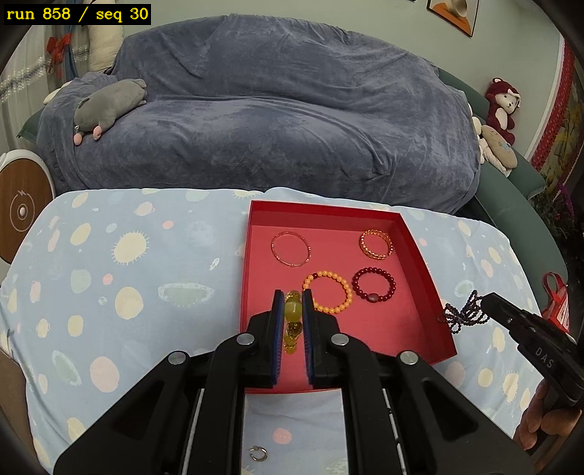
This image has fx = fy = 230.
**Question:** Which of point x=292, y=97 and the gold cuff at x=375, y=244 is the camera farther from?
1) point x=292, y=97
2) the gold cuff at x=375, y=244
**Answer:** 1

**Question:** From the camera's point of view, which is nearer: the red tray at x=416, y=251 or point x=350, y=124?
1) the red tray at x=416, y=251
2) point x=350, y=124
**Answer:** 1

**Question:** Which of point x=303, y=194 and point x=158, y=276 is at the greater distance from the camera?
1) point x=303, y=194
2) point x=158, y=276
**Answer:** 1

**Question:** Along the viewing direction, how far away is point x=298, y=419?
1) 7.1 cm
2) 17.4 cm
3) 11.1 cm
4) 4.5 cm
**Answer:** 2

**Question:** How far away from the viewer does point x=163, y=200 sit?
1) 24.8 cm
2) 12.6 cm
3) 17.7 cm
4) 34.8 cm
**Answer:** 4

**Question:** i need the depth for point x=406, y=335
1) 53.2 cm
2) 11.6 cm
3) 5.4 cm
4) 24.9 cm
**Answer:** 4

